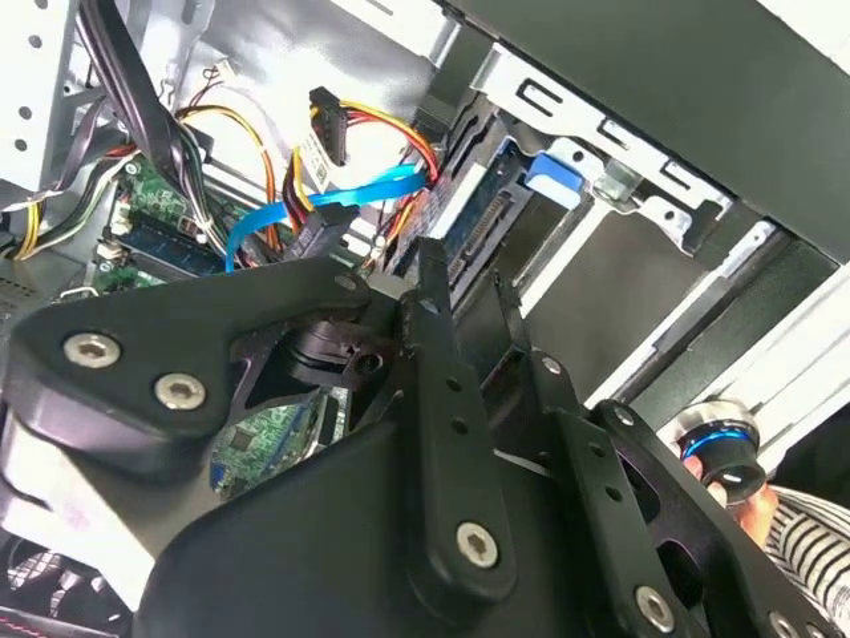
As for the striped sleeve and the plug, the farther away is the striped sleeve.
Taking its longest dimension, the plug measures about twenty-three millimetres.
Along the camera's viewing axis, the disk is one hundred seventy millimetres out.
The 3D distance between the striped sleeve @ (x=794, y=527) and the disk @ (x=494, y=200) comes to seven hundred thirty-five millimetres.
A gripper closing on the plug needs an opening of about twelve millimetres.
